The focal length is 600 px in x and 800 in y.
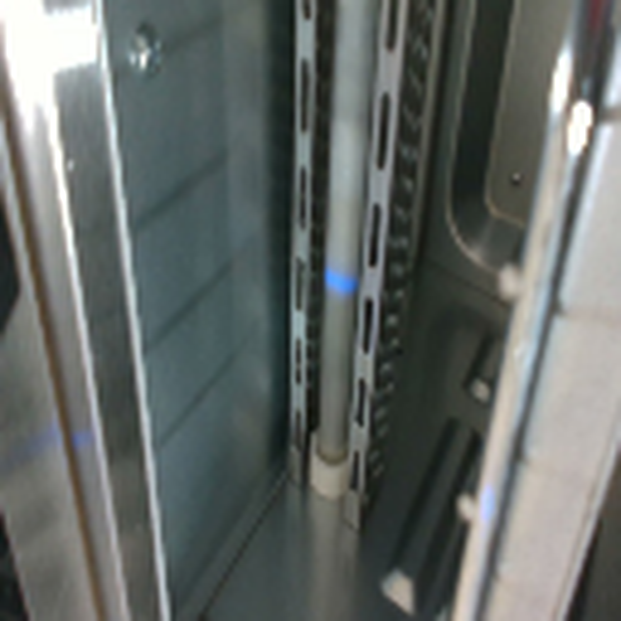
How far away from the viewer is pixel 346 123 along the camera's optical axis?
16.3 centimetres

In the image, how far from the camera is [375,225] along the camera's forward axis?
17.0 cm

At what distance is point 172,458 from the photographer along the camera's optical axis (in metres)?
0.158

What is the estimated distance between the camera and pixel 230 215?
0.512ft

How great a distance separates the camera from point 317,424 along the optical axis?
0.697 ft

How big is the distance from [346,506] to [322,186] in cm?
8.6

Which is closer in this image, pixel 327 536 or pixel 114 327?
pixel 114 327

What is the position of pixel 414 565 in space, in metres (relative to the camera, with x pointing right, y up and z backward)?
(0.035, -0.064, -0.201)

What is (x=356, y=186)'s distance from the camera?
16.9 centimetres

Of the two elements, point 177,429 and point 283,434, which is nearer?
point 177,429

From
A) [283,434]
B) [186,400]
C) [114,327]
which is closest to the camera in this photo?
[114,327]

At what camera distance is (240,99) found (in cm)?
14.9

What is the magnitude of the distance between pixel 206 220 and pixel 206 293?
0.015 meters

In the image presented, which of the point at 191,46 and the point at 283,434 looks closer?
the point at 191,46

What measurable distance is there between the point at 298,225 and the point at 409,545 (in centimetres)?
9.2

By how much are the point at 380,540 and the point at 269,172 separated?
0.338 ft

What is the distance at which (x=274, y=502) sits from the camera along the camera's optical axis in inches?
8.42

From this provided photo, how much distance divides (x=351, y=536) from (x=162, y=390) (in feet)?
0.296

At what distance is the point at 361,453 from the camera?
0.653ft

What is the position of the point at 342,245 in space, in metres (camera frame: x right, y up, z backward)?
(0.009, 0.014, -0.177)

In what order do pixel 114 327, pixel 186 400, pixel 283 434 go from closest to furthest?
pixel 114 327 → pixel 186 400 → pixel 283 434

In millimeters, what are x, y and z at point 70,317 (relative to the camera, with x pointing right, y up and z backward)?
(-42, -1, -106)

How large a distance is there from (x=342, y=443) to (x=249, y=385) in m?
0.040
